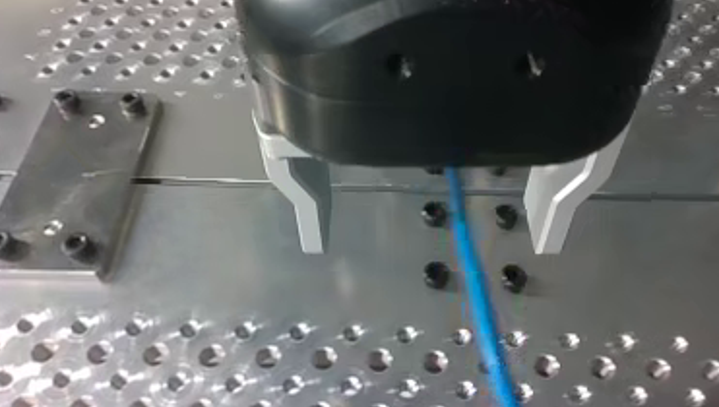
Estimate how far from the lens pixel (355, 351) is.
214 mm
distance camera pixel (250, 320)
223 mm
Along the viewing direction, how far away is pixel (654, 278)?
230 mm
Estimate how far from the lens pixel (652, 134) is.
277 mm
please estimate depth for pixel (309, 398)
205 mm
